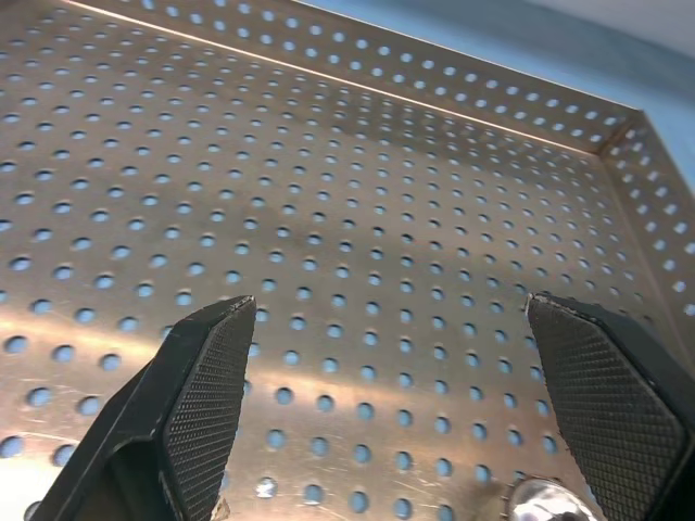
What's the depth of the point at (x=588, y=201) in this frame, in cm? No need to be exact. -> 28 cm.
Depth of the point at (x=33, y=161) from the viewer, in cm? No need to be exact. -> 19 cm.
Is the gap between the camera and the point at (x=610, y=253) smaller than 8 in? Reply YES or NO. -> NO.
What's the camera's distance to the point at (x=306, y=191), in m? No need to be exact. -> 0.22 m.
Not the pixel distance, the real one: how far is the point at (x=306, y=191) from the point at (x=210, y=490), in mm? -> 169 mm.
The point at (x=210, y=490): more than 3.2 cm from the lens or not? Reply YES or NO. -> YES.
